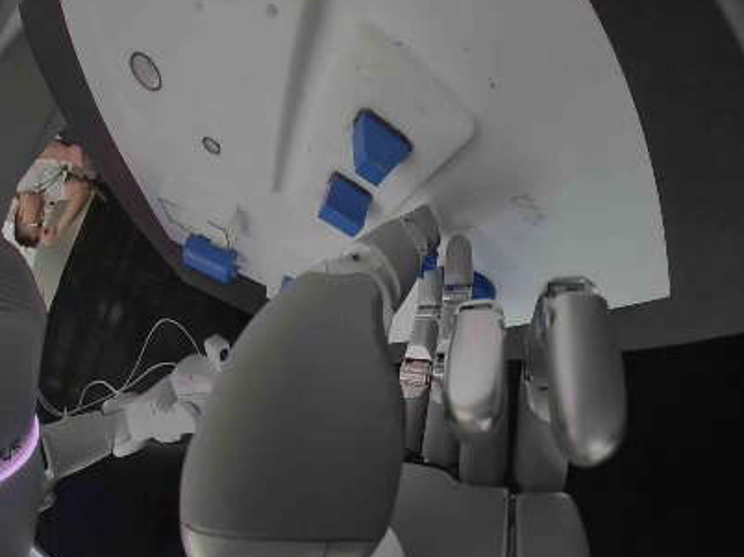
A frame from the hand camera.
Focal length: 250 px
**Teleop here, how wide is the blue block at pixel 378,147 so I can set the jaws, in centimeters? Just the number.**
1.9

